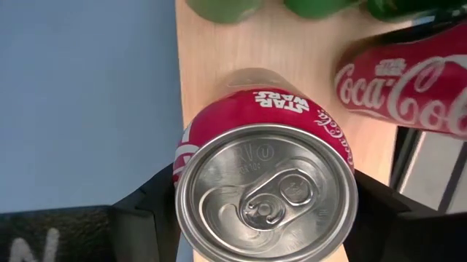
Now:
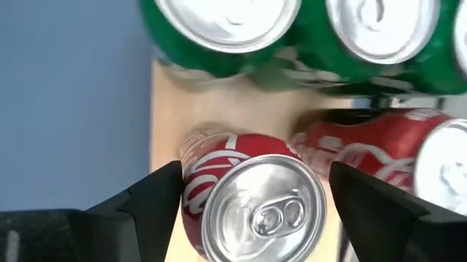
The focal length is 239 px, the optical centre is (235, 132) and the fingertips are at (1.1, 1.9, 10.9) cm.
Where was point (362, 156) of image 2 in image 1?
[440, 71]
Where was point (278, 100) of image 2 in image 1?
[319, 29]
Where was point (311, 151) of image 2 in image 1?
[361, 83]
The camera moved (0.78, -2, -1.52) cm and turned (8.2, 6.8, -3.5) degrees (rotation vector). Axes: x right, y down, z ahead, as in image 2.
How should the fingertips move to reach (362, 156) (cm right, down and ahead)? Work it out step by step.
Same point in image 1: (440, 71)
Lens distortion: small
With the camera's turn undone = (440, 71) rotated by (-8.2, -6.8, 3.5) degrees = (394, 120)
Parallax in y = 120 − 156 = -36 px
Pixels from centre = 120 − 132 = -12 px
Depth = (focal length × move down − pixels from centre × move ahead) / parallax = (239 × (-2) − (-12) × (-1.52)) / (-36) = (-478 − 18.24) / (-36) = -496.24 / (-36) = 13.8 cm
Right of the camera = (x − centre x) × depth / focal length = (362 − 235) × 13.8 / 239 = 7.3 cm
Down from the camera = (y − centre y) × depth / focal length = (156 − 132) × 13.8 / 239 = 1.4 cm
Offset = (right, down, depth) − fingertips = (7.3, 1.4, 13.8) − (1.1, 1.9, 10.9) = (6.2, -0.5, 2.9) cm
Would closing now pinch that exact spot? no
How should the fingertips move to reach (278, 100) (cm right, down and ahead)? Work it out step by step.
Same point in image 1: (319, 29)
Lens distortion: small
With the camera's turn undone = (319, 29) rotated by (-8.2, -6.8, 3.5) degrees = (290, 74)
Parallax in y = 74 − 100 = -26 px
Pixels from centre = 74 − 132 = -58 px
Depth = (focal length × move down − pixels from centre × move ahead) / parallax = (239 × (-2) − (-58) × (-1.52)) / (-26) = (-478 − 88.16) / (-26) = -566.16 / (-26) = 21.8 cm
Right of the camera = (x − centre x) × depth / focal length = (278 − 235) × 21.8 / 239 = 3.9 cm
Down from the camera = (y − centre y) × depth / focal length = (100 − 132) × 21.8 / 239 = -2.9 cm
Offset = (right, down, depth) − fingertips = (3.9, -2.9, 21.8) − (1.1, 1.9, 10.9) = (2.8, -4.8, 10.9) cm
Would closing now pinch that exact spot? no
